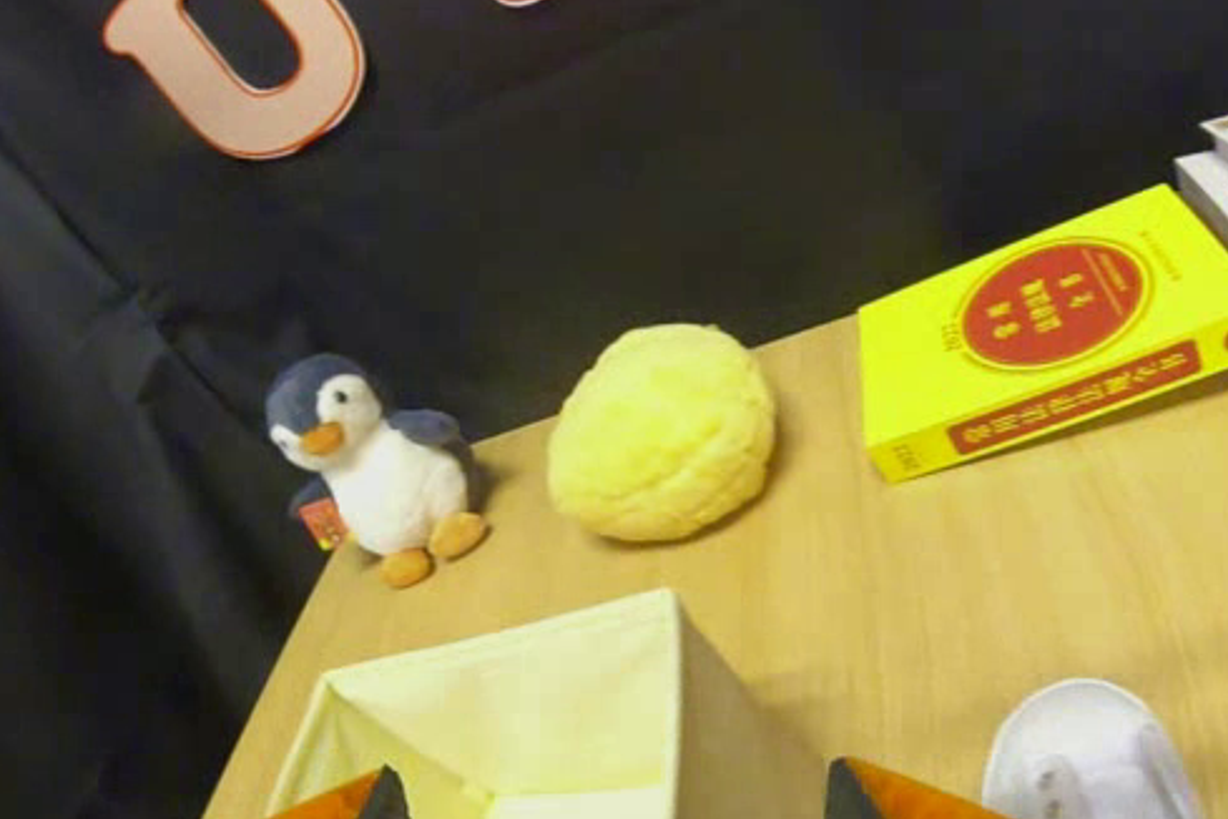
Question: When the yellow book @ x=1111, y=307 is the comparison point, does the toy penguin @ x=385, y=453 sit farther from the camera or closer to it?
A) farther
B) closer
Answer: A

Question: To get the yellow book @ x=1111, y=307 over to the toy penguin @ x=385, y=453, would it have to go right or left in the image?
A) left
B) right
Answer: A

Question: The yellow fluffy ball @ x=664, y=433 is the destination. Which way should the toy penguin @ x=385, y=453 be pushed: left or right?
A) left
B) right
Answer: B

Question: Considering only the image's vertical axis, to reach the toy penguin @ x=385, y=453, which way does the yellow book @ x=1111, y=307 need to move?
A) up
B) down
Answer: B

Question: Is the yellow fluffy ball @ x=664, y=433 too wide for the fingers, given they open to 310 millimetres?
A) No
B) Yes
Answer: A

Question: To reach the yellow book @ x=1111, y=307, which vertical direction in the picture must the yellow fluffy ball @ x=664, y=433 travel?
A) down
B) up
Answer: B

